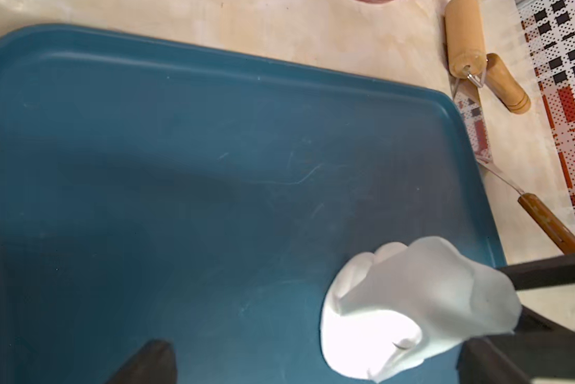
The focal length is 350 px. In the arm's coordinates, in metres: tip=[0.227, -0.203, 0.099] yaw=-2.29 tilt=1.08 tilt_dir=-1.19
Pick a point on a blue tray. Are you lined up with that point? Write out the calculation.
Blue tray: pixel (184, 181)
Where the gripper would land if it went straight down: (193, 350)
Error right in the picture ≈ -0.015 m
Error up in the picture ≈ 0.069 m
Picture right, in the arm's axes = (cos(yaw), sin(yaw)) = (cos(-2.29), sin(-2.29)) = (-0.659, -0.752)
Picture up, in the arm's axes = (-sin(yaw), cos(yaw)) = (0.752, -0.659)
Move = error right × picture right + error up × picture up = -0.015 × (-0.659, -0.752) + 0.069 × (0.752, -0.659) = (0.062, -0.034) m
New position = tip + move = (0.227, -0.203) + (0.062, -0.034) = (0.289, -0.237) m
Distance to move = √(0.062² + (-0.034)²) = 0.071 m
Lined up (within 0.02 m)? 0.071 ≥ 0.02, so no
